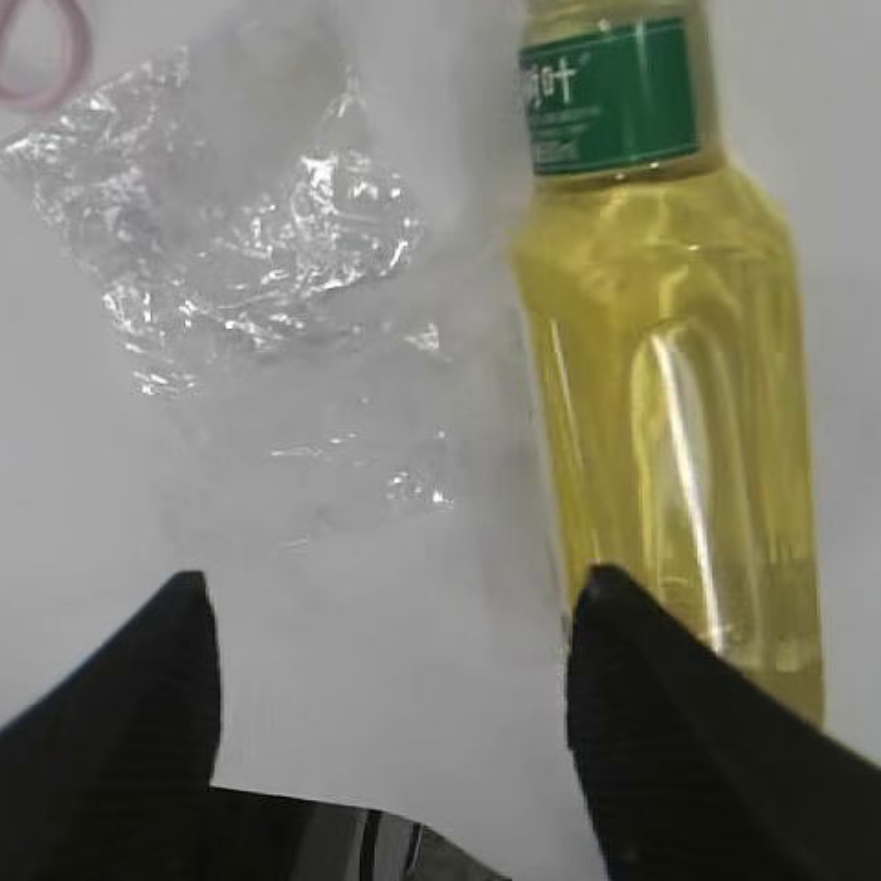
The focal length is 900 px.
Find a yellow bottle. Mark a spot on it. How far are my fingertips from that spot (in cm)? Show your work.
Where the fingertips would meet: pixel (389, 595), depth ≈ 12.1 cm
Yellow bottle: pixel (654, 257), depth ≈ 18.5 cm
Ahead = object depth − fingertip depth = 18.5 − 12.1 = 6.4 cm
Right of the fingertips ≈ 5.4 cm
Down from the fingertips ≈ -5.6 cm
Total distance = √(ahead² + right² + down²) = √(6.4² + 5.4² + (-5.6)²) = 10.1 cm
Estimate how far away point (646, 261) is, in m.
0.185
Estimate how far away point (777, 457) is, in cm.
20.1
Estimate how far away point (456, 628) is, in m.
0.283
